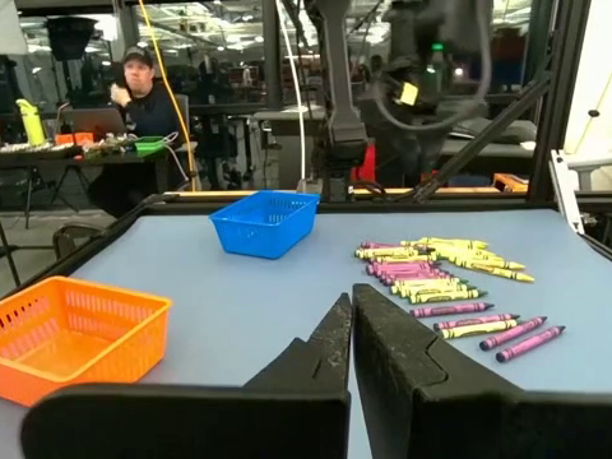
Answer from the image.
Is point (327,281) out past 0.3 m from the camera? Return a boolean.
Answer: true
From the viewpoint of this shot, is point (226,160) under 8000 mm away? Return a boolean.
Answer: true
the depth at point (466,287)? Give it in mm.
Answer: 471
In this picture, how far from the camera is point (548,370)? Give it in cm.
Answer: 34.6
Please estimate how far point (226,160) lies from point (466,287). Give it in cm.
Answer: 316.0
